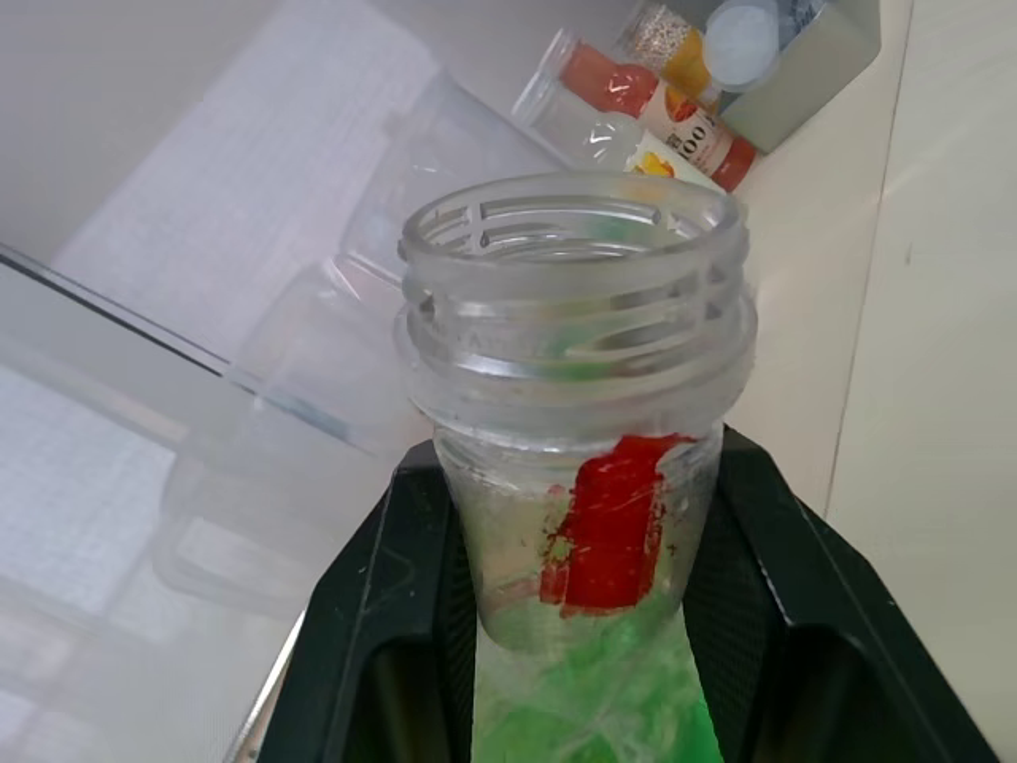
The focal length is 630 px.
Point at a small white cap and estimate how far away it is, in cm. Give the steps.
Position in the image: (742, 27)
Opposite edges: (704, 46), (777, 46)
Span in pixels = 777 − 704 = 73 px
Physical span ≈ 5.1 cm
Depth = focal length × physical span ÷ span in pixels = 630 × 5.1 ÷ 73 = 44.0 cm
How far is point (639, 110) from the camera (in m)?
0.517
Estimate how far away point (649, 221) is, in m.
0.076
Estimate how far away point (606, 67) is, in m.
0.522
